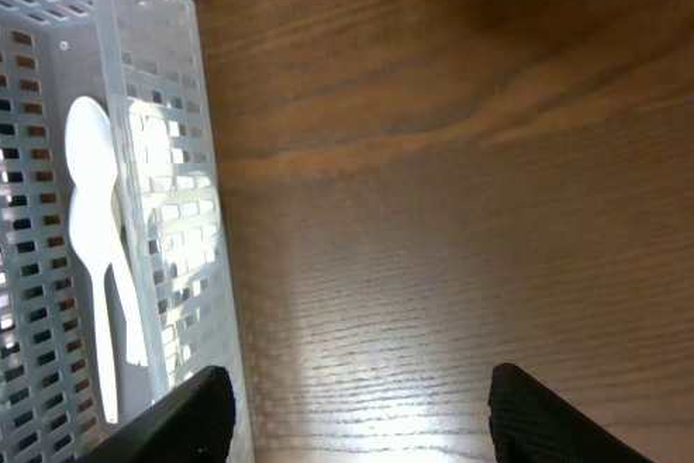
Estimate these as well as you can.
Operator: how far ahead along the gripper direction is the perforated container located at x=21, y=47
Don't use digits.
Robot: Nine inches
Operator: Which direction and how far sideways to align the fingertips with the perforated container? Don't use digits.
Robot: Eight inches left
